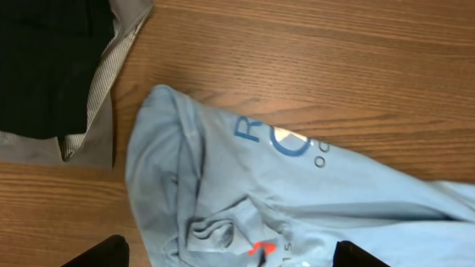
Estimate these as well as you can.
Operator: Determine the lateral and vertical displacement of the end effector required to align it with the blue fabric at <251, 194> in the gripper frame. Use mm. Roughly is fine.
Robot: Right 26 millimeters, down 134 millimeters.
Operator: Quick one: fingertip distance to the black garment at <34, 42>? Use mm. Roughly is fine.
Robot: 216 millimeters.
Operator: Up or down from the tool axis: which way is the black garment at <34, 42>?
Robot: Up.
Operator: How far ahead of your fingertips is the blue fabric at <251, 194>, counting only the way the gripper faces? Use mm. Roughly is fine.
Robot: 227 millimeters.
